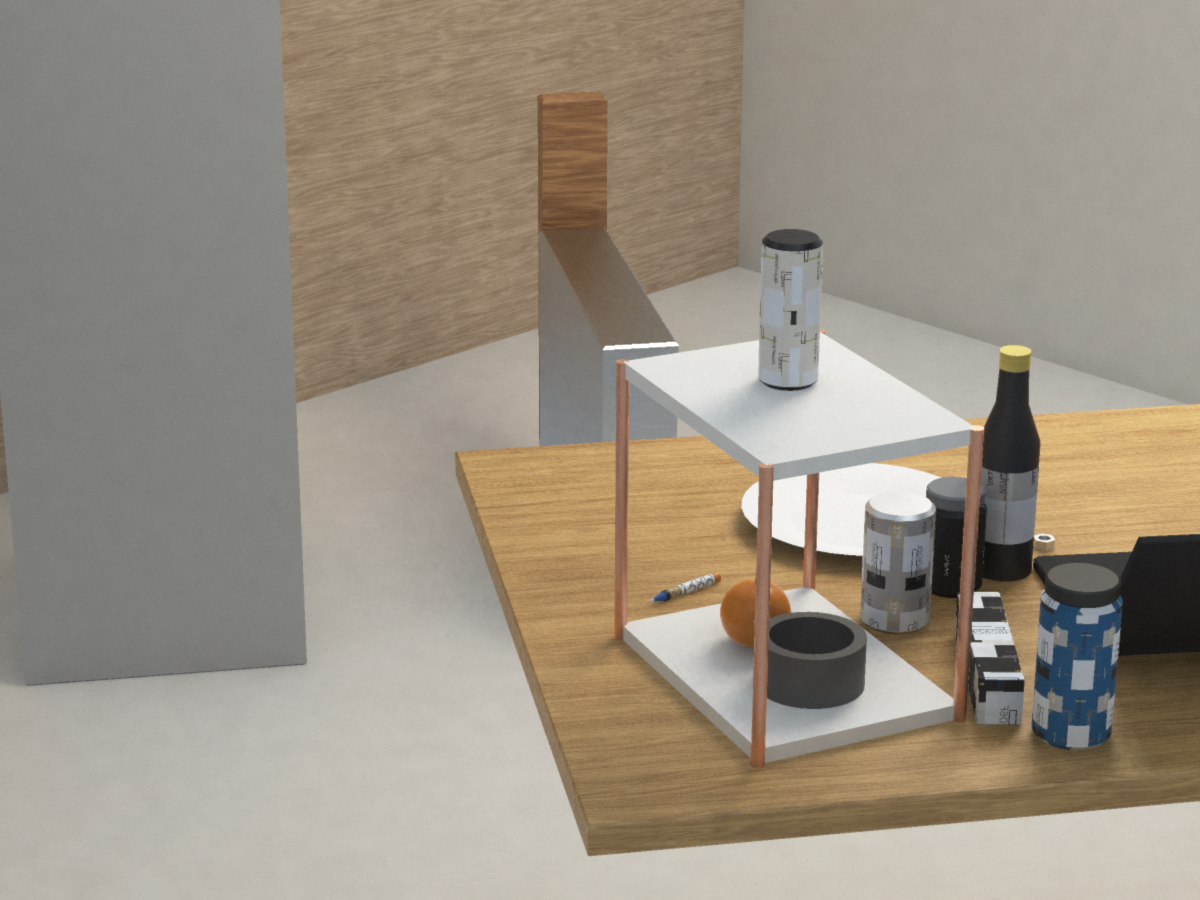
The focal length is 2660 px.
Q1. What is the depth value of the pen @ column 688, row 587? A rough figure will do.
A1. 9 feet

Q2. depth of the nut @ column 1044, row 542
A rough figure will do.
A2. 9 feet

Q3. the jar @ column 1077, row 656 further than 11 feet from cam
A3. No

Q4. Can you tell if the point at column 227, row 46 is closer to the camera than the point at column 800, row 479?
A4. No

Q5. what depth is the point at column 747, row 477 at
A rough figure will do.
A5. 9 feet

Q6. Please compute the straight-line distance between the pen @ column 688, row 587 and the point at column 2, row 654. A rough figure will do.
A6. 6 feet

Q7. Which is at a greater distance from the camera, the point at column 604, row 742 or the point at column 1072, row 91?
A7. The point at column 1072, row 91

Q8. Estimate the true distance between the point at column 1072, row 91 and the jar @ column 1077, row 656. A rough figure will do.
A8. 10 feet

